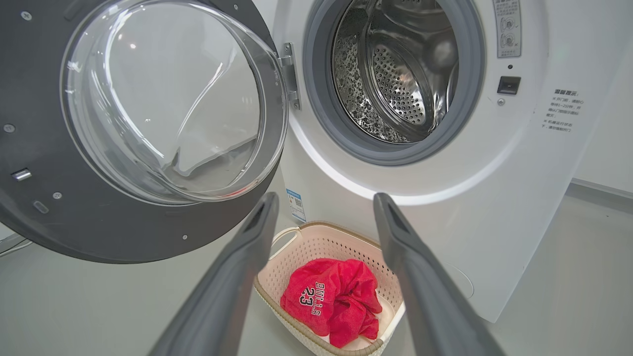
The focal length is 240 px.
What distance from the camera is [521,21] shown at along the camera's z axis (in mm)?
247

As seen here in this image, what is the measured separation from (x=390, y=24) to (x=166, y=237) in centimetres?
72.9

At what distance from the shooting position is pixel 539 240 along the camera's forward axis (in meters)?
0.328

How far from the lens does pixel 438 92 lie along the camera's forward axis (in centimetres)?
63.4

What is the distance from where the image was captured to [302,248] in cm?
58.3

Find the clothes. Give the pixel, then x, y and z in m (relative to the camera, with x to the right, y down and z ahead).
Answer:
[332,296], at (0.036, 0.186, 0.454)

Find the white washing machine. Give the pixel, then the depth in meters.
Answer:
[519, 198], 0.320 meters

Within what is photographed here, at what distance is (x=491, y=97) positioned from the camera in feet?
0.988

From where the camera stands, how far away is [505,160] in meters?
0.311

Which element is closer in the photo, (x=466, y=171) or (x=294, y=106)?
(x=466, y=171)

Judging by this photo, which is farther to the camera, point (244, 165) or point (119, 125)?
point (244, 165)

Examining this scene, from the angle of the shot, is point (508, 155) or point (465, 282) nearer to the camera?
point (508, 155)

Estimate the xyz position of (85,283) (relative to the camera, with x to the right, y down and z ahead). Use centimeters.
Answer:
(-67.7, 25.6, 70.2)

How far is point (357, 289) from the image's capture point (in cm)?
48.1

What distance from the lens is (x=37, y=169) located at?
0.223 metres

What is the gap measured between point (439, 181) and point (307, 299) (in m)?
0.325

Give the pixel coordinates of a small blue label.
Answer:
(296, 205)

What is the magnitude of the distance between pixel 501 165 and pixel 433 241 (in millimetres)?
184

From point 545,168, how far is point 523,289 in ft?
1.220

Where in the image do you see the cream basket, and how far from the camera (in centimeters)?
[317, 242], 58.6 centimeters

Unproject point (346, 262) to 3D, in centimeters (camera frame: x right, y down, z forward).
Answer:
(7.1, 13.6, 50.7)
